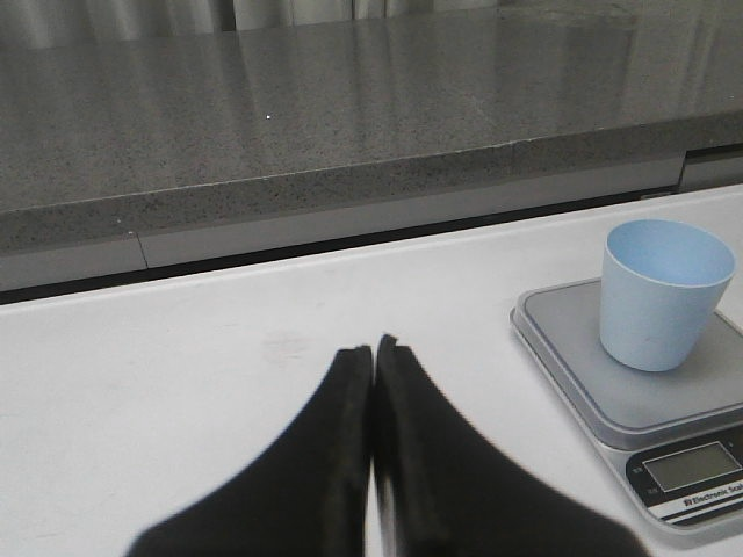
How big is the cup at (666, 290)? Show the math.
Real size: about 9.9 cm
Edges: (659, 371), (673, 222)
Size in pixels = sqrt((673 - 659)^2 + (371 - 222)^2) = 150 px
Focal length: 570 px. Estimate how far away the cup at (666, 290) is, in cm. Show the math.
Distance = focal length * real size / size in pixels = 570 * 9.9 / 150 = 37.6 cm
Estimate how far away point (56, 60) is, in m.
0.90
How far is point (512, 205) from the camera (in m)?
0.62
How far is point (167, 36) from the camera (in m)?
1.01
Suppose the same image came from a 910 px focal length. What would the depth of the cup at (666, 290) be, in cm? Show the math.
Distance = focal length * real size / size in pixels = 910 * 9.9 / 150 = 60.1 cm
